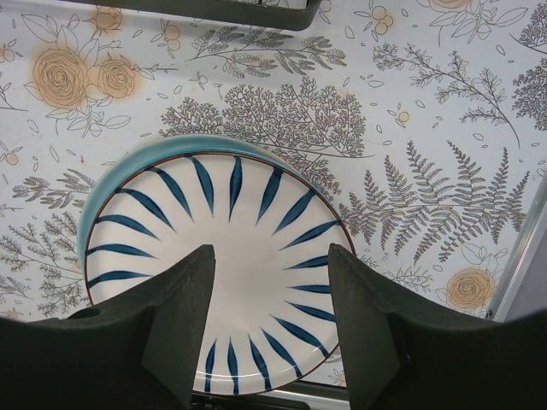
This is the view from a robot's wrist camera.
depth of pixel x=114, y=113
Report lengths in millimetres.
Maybe 248 millimetres.
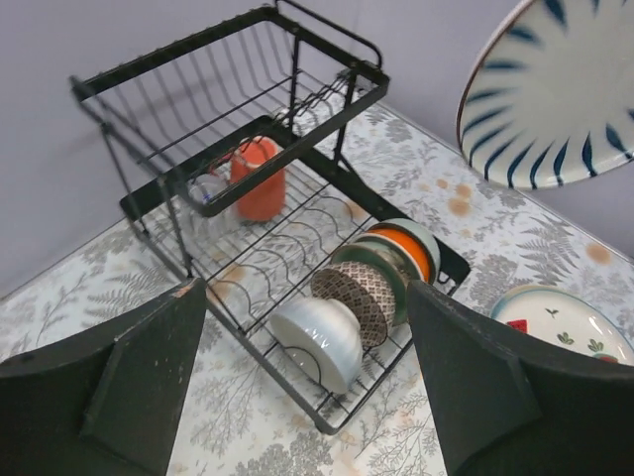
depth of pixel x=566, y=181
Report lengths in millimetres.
Maybe 347 millimetres.
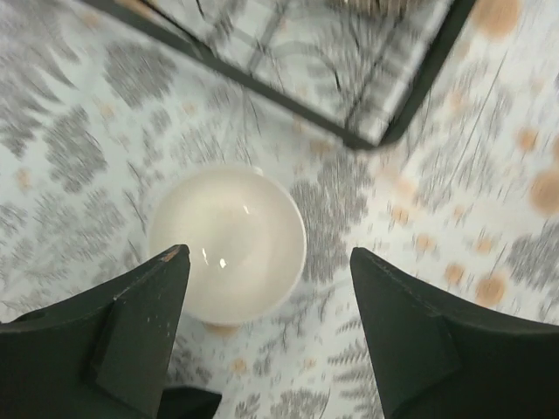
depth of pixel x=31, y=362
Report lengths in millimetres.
Maybe 54 millimetres.
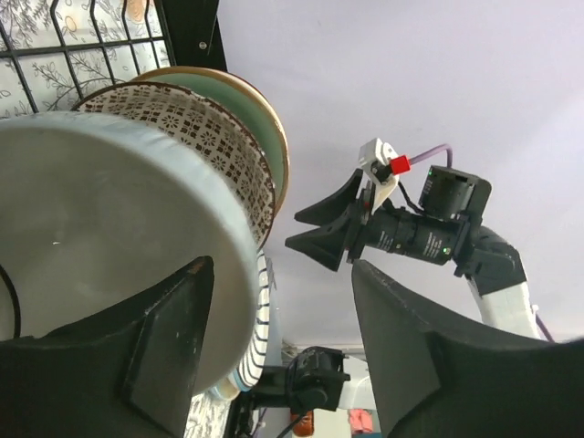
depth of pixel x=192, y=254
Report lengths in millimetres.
Maybe 161 millimetres.
